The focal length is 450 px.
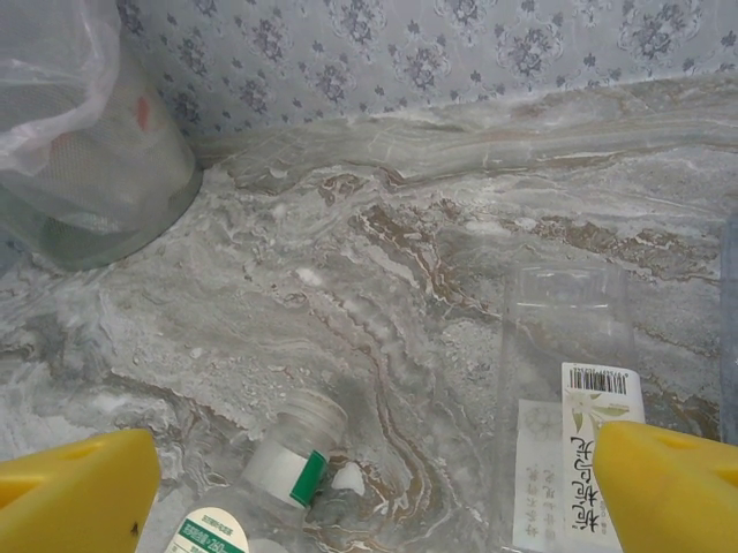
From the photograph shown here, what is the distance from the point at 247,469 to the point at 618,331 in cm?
24.0

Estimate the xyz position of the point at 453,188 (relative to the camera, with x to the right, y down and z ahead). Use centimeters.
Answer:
(7.7, -8.2, 41.5)

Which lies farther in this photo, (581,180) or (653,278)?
(581,180)

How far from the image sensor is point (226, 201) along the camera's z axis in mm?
515

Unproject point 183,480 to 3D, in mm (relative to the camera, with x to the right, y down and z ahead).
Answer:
(-127, 139, 304)

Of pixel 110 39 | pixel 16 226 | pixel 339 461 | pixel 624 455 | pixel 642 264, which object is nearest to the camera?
pixel 624 455

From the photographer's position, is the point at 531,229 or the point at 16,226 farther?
the point at 16,226

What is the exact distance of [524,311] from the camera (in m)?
0.311

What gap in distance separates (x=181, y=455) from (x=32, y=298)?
0.326 meters

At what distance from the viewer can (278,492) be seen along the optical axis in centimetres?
23.6

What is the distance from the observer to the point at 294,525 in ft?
0.790

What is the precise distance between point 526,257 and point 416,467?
17.4cm

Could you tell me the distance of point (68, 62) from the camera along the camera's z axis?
1.157ft

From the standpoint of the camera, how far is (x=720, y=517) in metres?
0.061

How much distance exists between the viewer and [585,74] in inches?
18.45

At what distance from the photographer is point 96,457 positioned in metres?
0.077

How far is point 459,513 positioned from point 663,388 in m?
0.136

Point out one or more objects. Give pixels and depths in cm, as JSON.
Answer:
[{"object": "bin", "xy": [97, 161], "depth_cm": 41.9}, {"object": "white label", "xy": [571, 391], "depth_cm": 21.7}]
